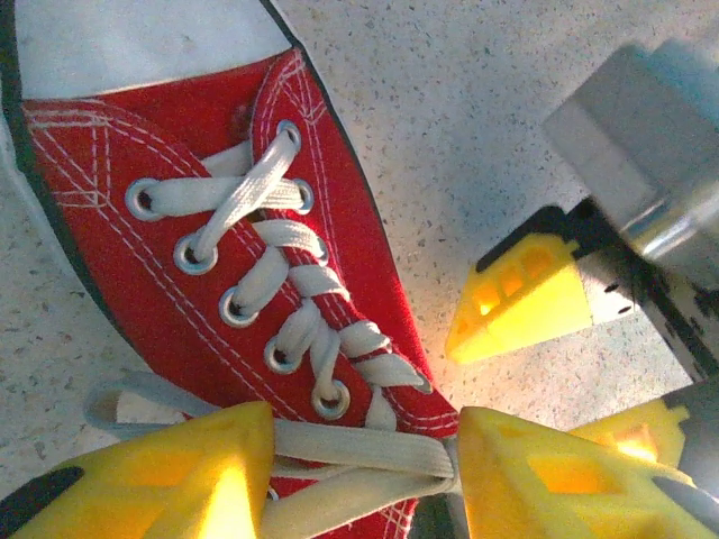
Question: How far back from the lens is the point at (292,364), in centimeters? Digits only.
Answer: 10.5

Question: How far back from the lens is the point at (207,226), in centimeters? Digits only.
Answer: 9.9

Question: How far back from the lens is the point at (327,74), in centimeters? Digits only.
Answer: 17.2

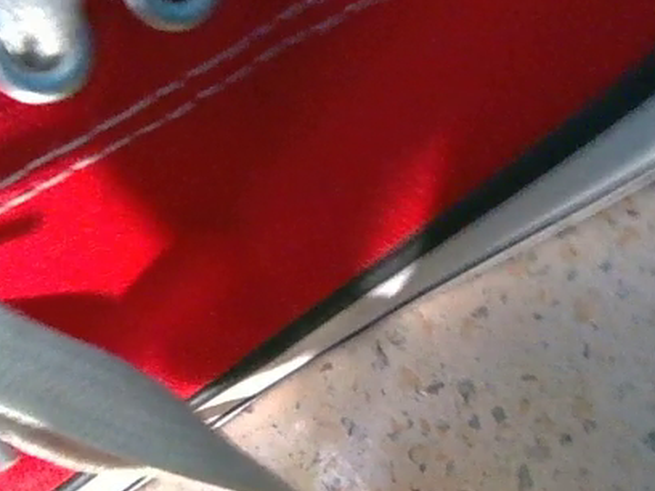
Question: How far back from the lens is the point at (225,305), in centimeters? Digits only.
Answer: 7.9

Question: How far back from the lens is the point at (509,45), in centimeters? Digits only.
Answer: 6.4

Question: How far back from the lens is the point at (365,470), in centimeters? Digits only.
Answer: 10.2

